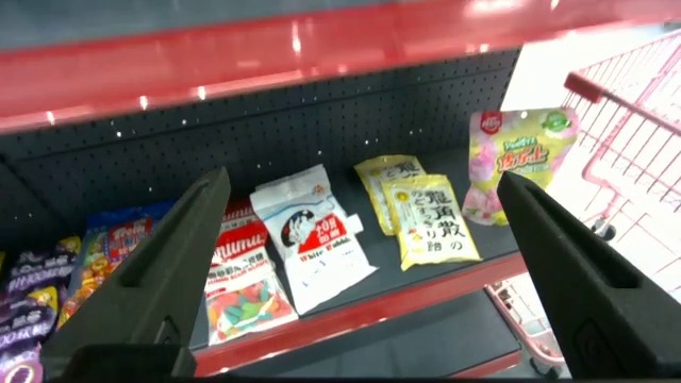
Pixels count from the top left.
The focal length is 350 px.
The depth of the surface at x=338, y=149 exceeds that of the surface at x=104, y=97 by 19.2 in.
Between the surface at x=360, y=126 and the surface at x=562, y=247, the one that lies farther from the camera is the surface at x=360, y=126.
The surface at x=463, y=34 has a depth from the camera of 9.6 in.
